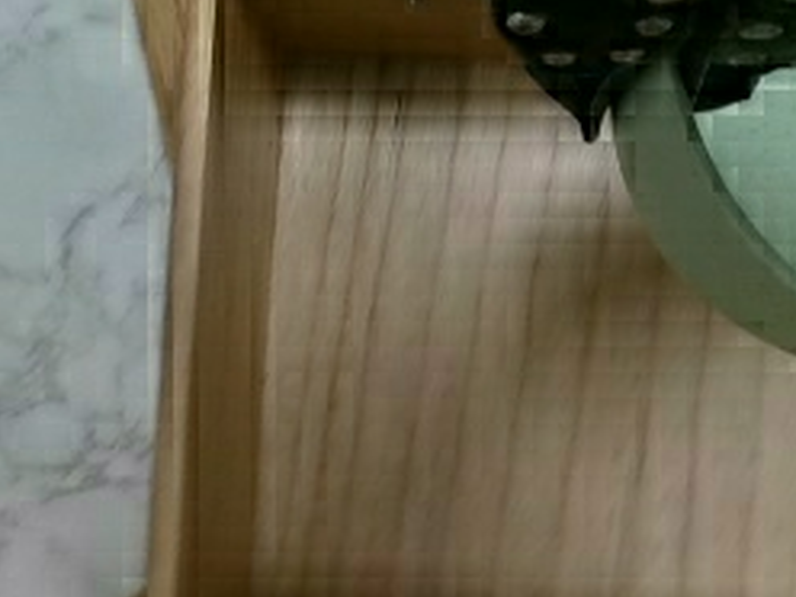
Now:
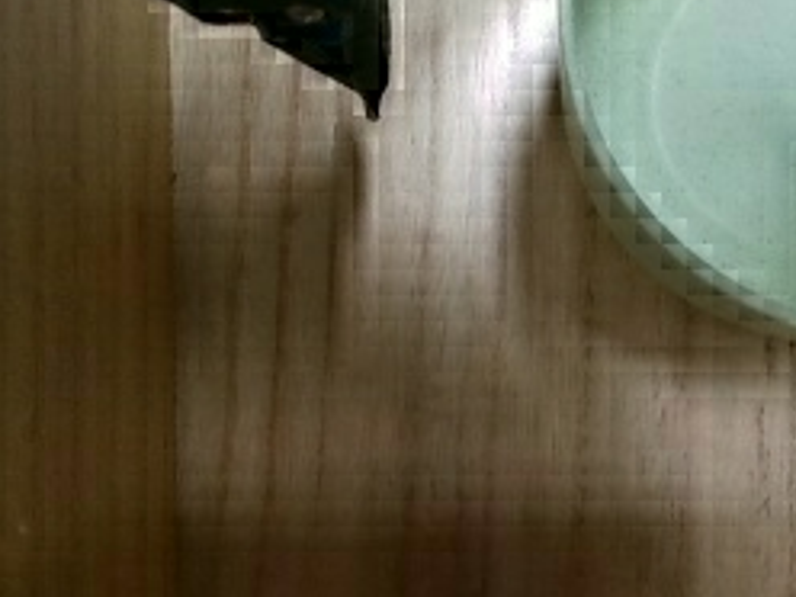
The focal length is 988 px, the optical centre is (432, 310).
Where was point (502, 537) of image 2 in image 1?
out of view
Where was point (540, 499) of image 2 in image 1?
[464, 591]
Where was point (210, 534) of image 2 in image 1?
[268, 592]
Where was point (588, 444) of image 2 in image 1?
[495, 562]
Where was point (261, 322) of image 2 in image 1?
[309, 468]
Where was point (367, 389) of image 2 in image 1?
[368, 515]
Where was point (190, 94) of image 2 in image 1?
[278, 325]
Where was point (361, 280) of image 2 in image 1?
[370, 449]
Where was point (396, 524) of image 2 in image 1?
out of view
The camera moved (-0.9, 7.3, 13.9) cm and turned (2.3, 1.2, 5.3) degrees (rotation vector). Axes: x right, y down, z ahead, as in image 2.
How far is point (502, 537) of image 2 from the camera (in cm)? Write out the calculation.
Match in image 1: out of view, so can't triangulate
Estimated depth ≈ 20.5 cm
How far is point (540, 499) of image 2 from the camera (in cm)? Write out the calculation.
Match in image 1: (464, 591)
Lens distortion: small
With the camera's turn undone = (464, 591) rotated by (-2.3, -1.2, -5.3) degrees = (472, 631)
Shift in y = 631 - 499 = 132 px
Pixels from centre = 631 - 310 = 321 px
Depth = (focal length · move down - pixels from centre · move ahead) / shift = (988 · 7.3 - 321 · 13.9) / 132 = (7212.4 - 4461.9) / 132 = 2750.5 / 132 = 20.8 cm
